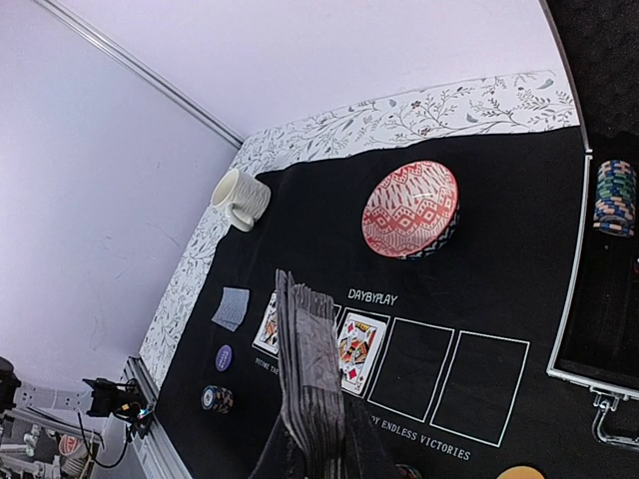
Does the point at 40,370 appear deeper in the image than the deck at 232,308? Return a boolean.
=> True
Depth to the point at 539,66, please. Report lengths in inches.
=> ~14.1 in
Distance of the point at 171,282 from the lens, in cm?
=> ~85.5 cm
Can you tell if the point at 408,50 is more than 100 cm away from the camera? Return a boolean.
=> False
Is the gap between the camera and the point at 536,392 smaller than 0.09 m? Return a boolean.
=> False
